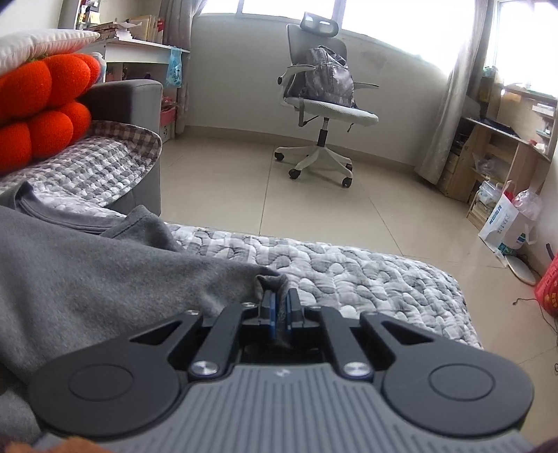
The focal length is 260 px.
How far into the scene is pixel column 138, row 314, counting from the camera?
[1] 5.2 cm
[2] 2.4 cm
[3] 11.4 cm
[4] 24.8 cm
[3]
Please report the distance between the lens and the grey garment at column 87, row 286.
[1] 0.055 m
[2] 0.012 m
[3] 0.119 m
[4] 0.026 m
[3]
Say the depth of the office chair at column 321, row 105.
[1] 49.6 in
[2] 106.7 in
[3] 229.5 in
[1]
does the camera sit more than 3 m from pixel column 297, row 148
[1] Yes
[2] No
[2]
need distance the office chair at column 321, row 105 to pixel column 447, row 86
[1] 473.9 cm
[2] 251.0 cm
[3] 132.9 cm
[3]
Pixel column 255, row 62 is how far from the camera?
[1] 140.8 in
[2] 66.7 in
[2]
